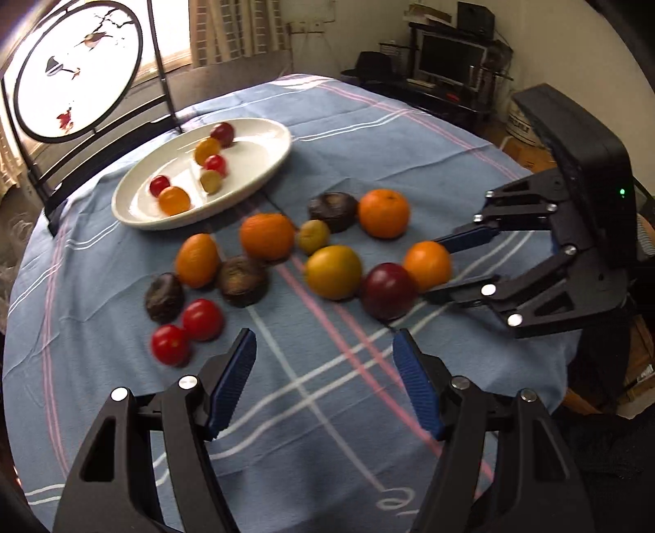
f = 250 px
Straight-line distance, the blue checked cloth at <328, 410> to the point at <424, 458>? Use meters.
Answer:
0.066 m
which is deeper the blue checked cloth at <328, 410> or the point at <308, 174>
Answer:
The point at <308, 174>
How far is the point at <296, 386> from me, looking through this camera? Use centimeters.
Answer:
14.3 cm
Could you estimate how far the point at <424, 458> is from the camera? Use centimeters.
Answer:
10.5 cm
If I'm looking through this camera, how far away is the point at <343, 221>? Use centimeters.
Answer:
21.7 cm
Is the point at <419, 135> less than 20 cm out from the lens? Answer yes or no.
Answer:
No
